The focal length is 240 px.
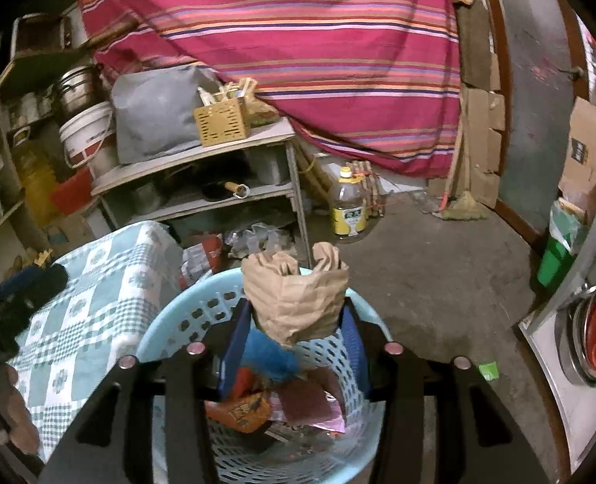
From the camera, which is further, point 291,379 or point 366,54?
point 366,54

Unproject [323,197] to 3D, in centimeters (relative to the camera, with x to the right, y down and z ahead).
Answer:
(11.8, -20.2, 107.6)

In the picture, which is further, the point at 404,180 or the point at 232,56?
the point at 404,180

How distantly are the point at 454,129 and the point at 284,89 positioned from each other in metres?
0.94

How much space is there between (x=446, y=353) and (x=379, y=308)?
292mm

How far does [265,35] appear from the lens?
69.2 cm

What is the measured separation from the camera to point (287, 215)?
3.366 feet

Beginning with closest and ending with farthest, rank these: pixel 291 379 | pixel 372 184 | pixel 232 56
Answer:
pixel 291 379
pixel 232 56
pixel 372 184

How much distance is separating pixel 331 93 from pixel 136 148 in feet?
2.74

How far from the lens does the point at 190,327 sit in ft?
0.83

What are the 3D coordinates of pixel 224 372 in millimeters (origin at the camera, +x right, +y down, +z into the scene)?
(-23, 42, 66)

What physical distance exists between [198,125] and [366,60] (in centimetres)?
75.2

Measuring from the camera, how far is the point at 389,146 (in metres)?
1.06

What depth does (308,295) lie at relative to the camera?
108 mm

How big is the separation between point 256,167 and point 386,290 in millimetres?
654

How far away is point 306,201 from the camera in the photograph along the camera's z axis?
1.14m

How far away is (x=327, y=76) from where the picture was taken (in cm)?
82.4

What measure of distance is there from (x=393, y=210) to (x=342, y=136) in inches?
19.61

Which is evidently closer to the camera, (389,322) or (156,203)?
(389,322)

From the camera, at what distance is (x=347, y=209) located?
3.199 feet

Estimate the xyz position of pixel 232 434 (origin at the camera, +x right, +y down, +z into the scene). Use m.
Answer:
(-0.091, 0.272, 0.250)

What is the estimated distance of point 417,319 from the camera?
0.72m

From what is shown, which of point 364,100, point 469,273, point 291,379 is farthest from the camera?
point 364,100
